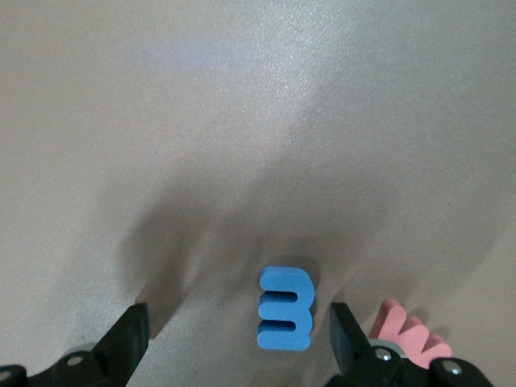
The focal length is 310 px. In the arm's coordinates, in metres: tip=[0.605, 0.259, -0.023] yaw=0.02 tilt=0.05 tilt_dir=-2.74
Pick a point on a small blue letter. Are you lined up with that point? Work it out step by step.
Small blue letter: pixel (286, 309)
Spot straight below the gripper: (239, 308)
Error right in the image ≈ 0.024 m
Error up in the image ≈ 0.012 m
Image right, in the arm's axes = (cos(yaw), sin(yaw)) = (cos(0.02), sin(0.02)) = (1.000, 0.020)
Image up, in the arm's axes = (-sin(yaw), cos(yaw)) = (-0.020, 1.000)
Move = error right · image right + error up · image up = 0.024 · (1.000, 0.020) + 0.012 · (-0.020, 1.000) = (0.024, 0.012) m
New position = tip + move = (0.605, 0.259) + (0.024, 0.012) = (0.629, 0.271) m
Length of the move = √(0.024² + 0.012²) = 0.027 m
Lined up (within 0.02 m)? 0.027 ≥ 0.02, so no
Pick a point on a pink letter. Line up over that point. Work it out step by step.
Pink letter: pixel (411, 334)
Spot straight below the gripper: (239, 308)
Error right in the image ≈ 0.079 m
Error up in the image ≈ 0.000 m
Image right, in the arm's axes = (cos(yaw), sin(yaw)) = (cos(0.02), sin(0.02)) = (1.000, 0.020)
Image up, in the arm's axes = (-sin(yaw), cos(yaw)) = (-0.020, 1.000)
Move = error right · image right + error up · image up = 0.079 · (1.000, 0.020) + 0.000 · (-0.020, 1.000) = (0.079, 0.002) m
New position = tip + move = (0.605, 0.259) + (0.079, 0.002) = (0.684, 0.261) m
Length of the move = √(0.079² + 0.002²) = 0.079 m
Lined up before the move (within 0.02 m)? 0.079 ≥ 0.02, so no
